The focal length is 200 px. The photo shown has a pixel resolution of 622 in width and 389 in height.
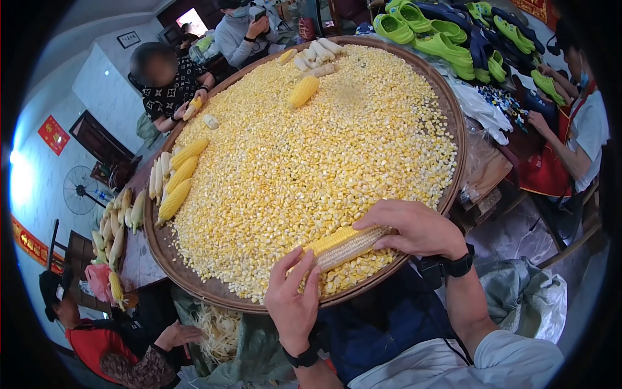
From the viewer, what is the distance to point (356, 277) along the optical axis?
0.32m

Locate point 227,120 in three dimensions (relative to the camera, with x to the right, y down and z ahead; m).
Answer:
(-0.356, -0.292, 0.740)

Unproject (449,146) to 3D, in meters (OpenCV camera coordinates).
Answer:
(0.324, -0.104, 0.384)

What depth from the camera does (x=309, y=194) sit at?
0.45m

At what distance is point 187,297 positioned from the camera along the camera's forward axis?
2.244 ft

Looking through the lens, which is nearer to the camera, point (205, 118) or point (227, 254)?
point (227, 254)

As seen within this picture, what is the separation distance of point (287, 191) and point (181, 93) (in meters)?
1.02

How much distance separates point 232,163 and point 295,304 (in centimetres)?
47.2

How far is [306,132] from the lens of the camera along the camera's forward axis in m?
0.55

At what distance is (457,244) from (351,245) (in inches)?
6.92

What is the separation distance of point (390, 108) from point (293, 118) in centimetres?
29.7

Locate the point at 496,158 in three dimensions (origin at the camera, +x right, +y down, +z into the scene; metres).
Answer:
(0.509, -0.086, 0.365)

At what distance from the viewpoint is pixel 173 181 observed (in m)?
0.62

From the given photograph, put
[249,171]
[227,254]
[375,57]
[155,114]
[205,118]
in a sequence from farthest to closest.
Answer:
[155,114] > [205,118] > [375,57] > [249,171] > [227,254]

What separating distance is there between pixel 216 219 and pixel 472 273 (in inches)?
23.39

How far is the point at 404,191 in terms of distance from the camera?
381mm

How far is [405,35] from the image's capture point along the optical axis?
506 mm

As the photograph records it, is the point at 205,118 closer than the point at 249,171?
No

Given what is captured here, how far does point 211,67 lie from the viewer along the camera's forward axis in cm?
159.7

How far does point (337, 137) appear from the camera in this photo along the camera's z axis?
521 millimetres

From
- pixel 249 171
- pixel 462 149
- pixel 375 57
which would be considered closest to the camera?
pixel 462 149

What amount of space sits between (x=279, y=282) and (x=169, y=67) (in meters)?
1.26

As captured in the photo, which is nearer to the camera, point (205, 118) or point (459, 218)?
point (459, 218)
